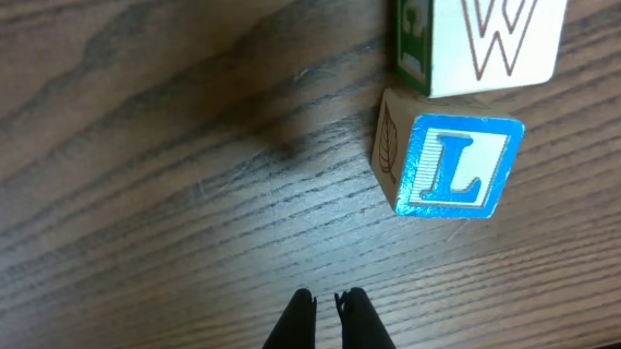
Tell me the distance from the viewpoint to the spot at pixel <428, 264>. Around 145 mm.
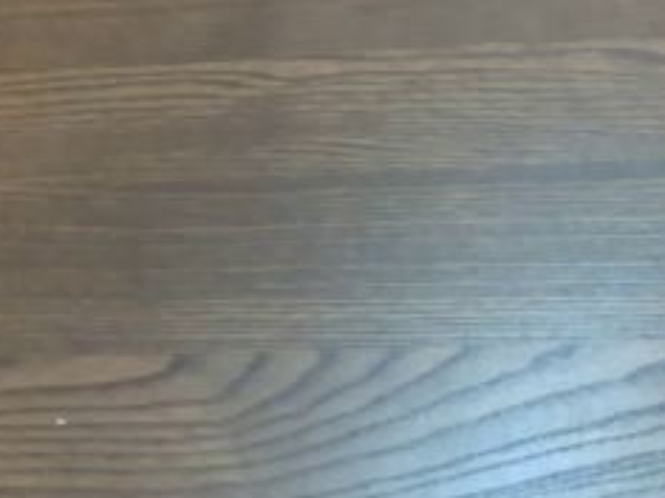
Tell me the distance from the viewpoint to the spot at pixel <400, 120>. Around 471 mm.
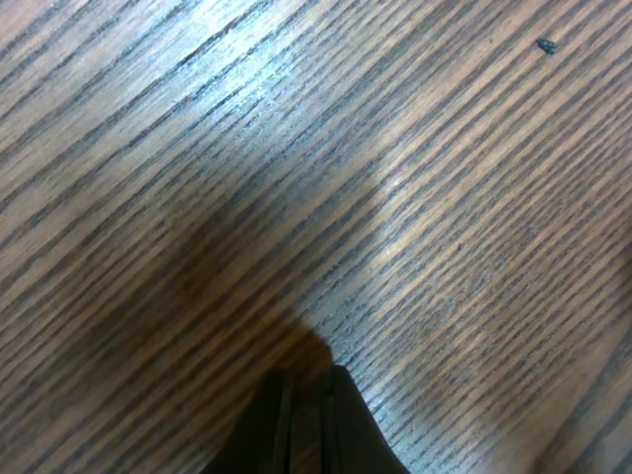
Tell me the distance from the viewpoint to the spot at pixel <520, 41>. Around 96 mm.
